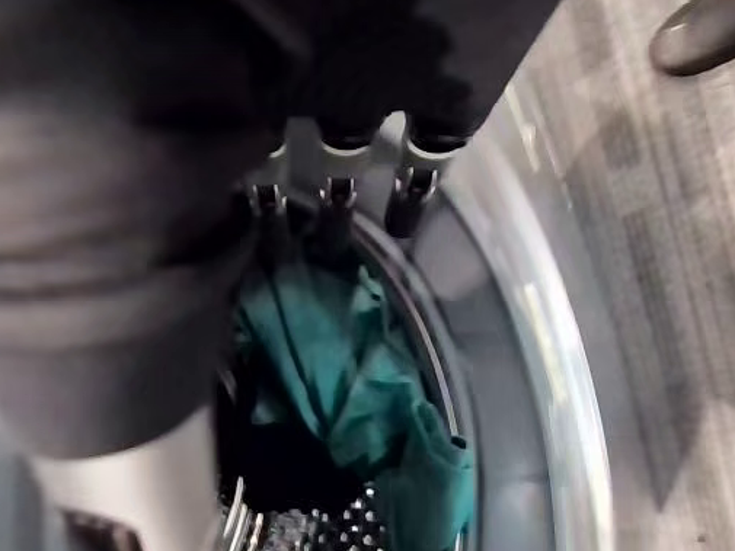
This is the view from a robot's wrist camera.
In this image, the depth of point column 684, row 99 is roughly 0.476 metres.
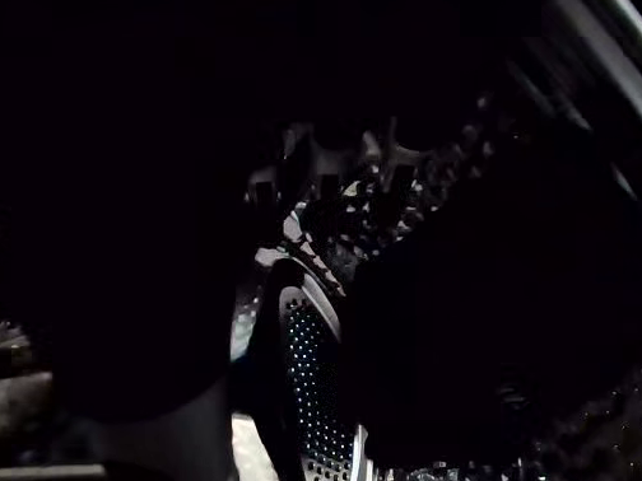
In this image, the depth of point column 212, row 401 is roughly 0.059 metres.
